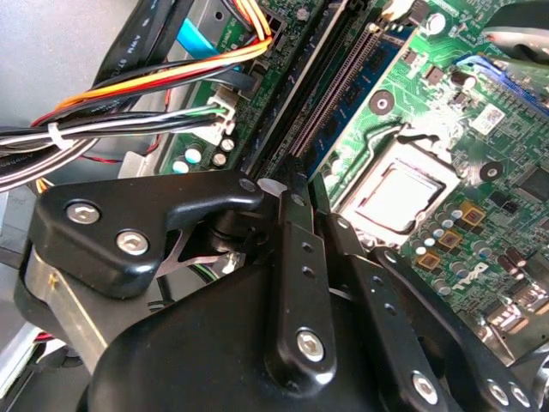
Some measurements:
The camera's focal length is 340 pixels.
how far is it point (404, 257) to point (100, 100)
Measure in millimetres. 181 millimetres
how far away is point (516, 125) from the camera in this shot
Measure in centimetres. 16.8 centimetres
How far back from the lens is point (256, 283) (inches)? 3.4 inches
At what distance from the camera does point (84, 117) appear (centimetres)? 11.5 centimetres
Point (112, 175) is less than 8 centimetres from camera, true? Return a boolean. false
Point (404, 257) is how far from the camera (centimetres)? 20.8 centimetres
